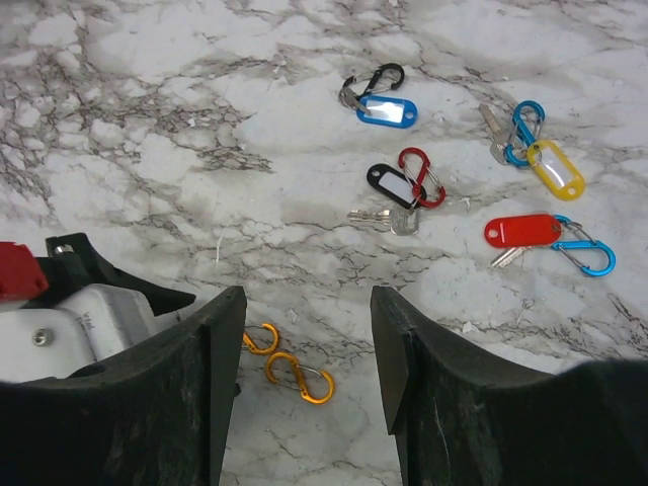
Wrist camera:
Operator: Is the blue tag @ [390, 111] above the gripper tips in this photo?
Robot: Yes.
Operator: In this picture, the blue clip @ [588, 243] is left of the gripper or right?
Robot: right
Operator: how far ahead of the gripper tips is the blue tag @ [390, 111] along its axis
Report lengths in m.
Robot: 0.199
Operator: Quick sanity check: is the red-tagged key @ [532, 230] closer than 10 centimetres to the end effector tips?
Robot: No.
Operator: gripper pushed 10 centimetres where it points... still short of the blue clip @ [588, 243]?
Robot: No.
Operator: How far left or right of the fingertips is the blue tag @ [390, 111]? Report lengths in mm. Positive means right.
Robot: 61
